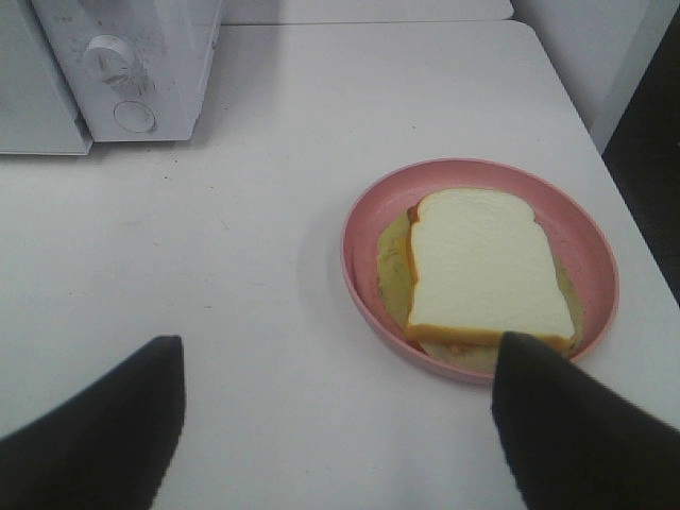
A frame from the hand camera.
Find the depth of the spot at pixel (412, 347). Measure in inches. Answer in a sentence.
The z-distance from the camera to the spot at pixel (412, 347) is 14.1 inches.
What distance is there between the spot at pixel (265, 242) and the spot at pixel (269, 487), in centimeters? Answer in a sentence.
The distance of the spot at pixel (265, 242) from the spot at pixel (269, 487) is about 19.4 centimeters.
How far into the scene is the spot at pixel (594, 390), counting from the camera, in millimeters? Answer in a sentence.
The spot at pixel (594, 390) appears at a camera distance of 92 millimeters.
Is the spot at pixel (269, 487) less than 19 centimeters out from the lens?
No.
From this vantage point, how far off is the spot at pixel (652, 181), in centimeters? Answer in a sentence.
The camera is separated from the spot at pixel (652, 181) by 149.2 centimeters.
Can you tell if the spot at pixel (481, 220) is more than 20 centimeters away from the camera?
Yes.
